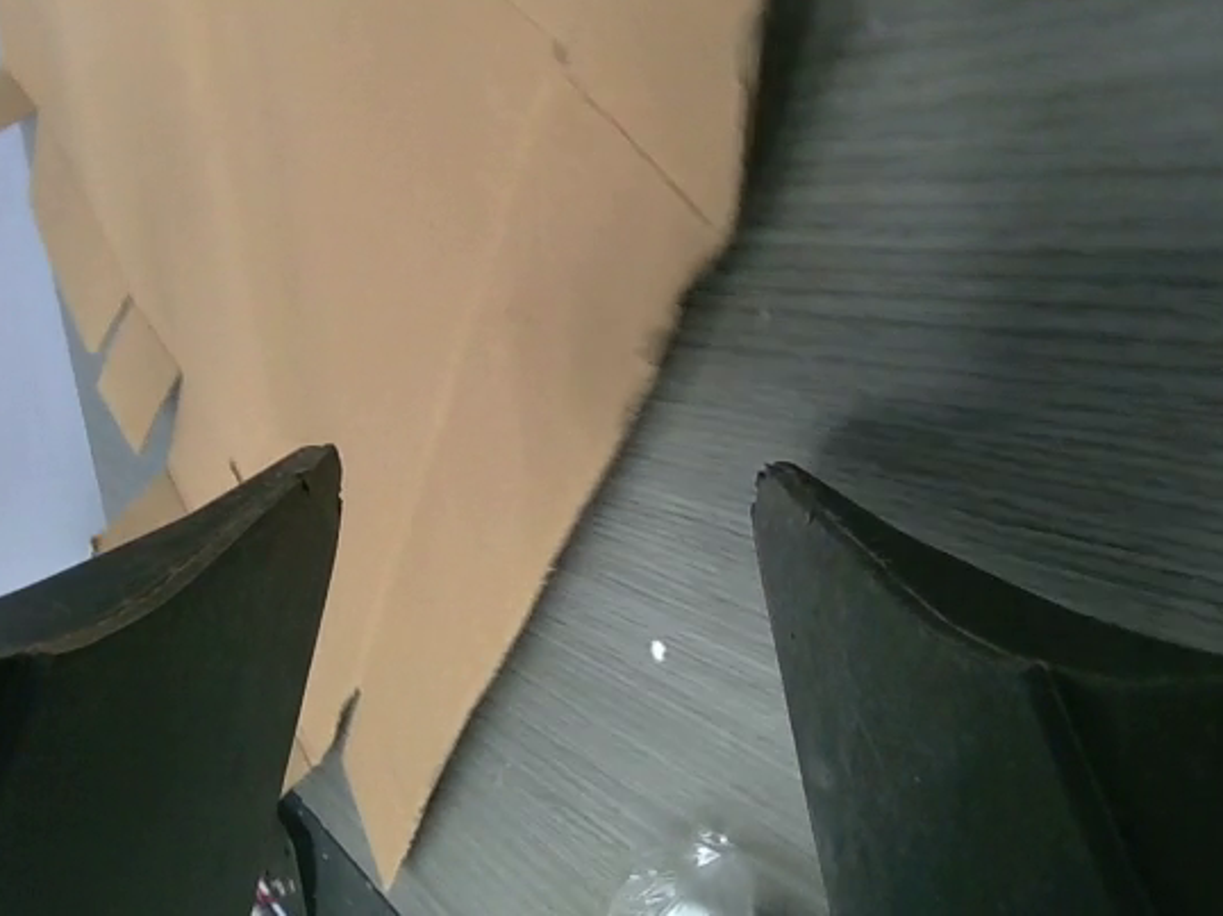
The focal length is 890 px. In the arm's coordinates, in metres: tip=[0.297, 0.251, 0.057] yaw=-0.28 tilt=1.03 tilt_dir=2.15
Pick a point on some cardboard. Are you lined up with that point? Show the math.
Cardboard: pixel (387, 92)
Spot straight below the gripper: (704, 428)
Gap right in the picture ≈ -0.113 m
Gap up in the picture ≈ 0.063 m
Picture right, in the arm's axes = (cos(yaw), sin(yaw)) = (cos(-0.28), sin(-0.28)) = (0.961, -0.276)
Picture up, in the arm's axes = (-sin(yaw), cos(yaw)) = (0.276, 0.961)
Move = gap right × picture right + gap up × picture up = -0.113 × (0.961, -0.276) + 0.063 × (0.276, 0.961) = (-0.091, 0.092) m
New position = tip + move = (0.297, 0.251) + (-0.091, 0.092) = (0.206, 0.343) m
Length of the move = √((-0.091)² + 0.092²) = 0.129 m
Lined up (within 0.02 m)? 0.129 ≥ 0.02, so no
